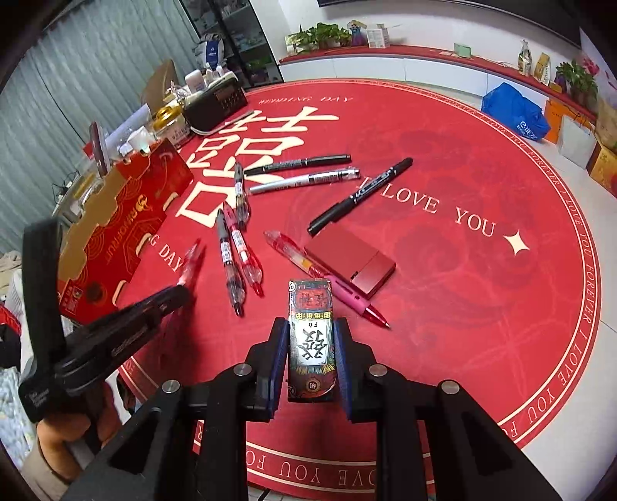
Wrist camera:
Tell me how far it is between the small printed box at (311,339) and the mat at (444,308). 103 millimetres
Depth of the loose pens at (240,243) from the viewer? 221 millimetres
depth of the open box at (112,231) 230 millimetres
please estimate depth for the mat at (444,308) 150 millimetres
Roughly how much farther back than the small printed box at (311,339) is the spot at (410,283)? 54 millimetres
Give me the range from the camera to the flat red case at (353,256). 181 millimetres
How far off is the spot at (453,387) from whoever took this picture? 62 millimetres
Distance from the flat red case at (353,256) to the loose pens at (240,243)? 109 millimetres
